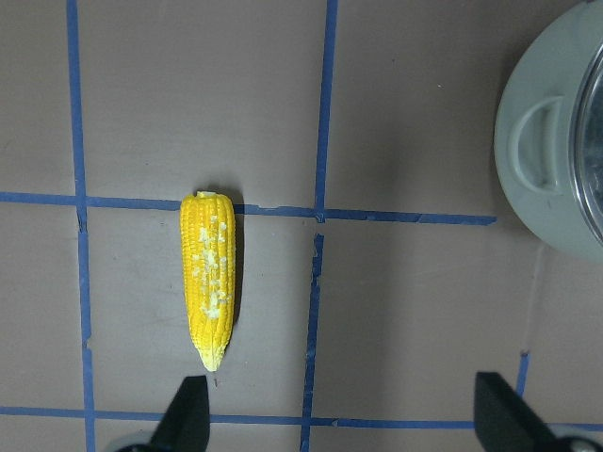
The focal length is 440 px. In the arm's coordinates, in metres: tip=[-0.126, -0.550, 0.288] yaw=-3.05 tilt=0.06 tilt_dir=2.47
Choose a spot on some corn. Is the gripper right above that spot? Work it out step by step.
Corn: pixel (211, 282)
Going straight down, the gripper lands at: (305, 240)
Error right in the picture ≈ -0.091 m
Error up in the picture ≈ -0.030 m
Picture right, in the arm's axes = (cos(yaw), sin(yaw)) = (cos(-3.05), sin(-3.05)) = (-0.996, -0.091)
Picture up, in the arm's axes = (-sin(yaw), cos(yaw)) = (0.091, -0.996)
Move = error right × picture right + error up × picture up = -0.091 × (-0.996, -0.091) + (-0.030) × (0.091, -0.996) = (0.088, 0.038) m
New position = tip + move = (-0.126, -0.550) + (0.088, 0.038) = (-0.038, -0.512) m
Length of the move = √(0.088² + 0.038²) = 0.096 m
Lined up (within 0.02 m)? 0.096 ≥ 0.02, so no
